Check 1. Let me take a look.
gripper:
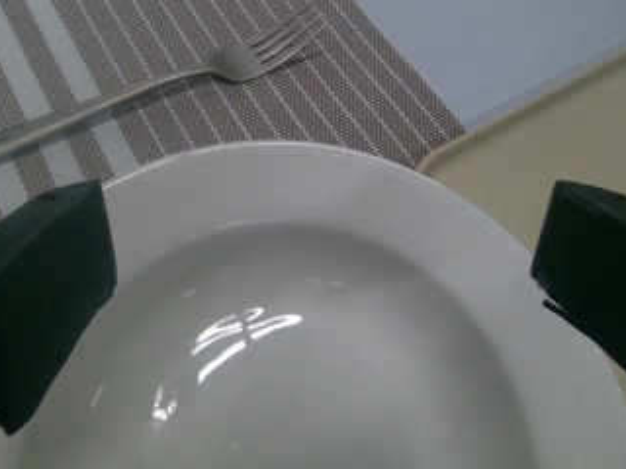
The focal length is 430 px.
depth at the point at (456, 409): 6.0 inches
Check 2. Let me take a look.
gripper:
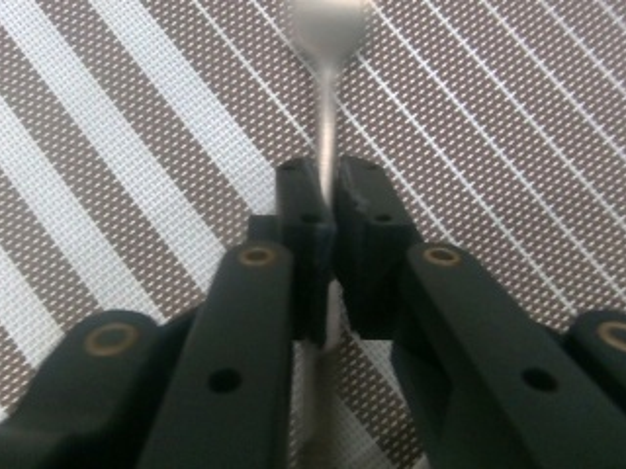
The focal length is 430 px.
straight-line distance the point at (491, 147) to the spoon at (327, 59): 1.9 inches
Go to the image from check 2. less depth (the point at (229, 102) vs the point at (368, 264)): the point at (368, 264)
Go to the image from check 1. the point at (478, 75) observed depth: 9.4 inches
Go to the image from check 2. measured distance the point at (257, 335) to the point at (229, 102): 2.8 inches
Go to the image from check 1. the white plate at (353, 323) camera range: 6.4 inches
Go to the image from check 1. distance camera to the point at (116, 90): 7.6 inches
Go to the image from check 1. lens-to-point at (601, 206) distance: 3.0 inches
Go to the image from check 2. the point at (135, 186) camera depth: 4.2 inches
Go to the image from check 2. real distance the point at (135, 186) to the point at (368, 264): 2.5 inches
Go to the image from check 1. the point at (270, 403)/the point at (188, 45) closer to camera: the point at (270, 403)
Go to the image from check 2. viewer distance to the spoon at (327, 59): 4.4 inches
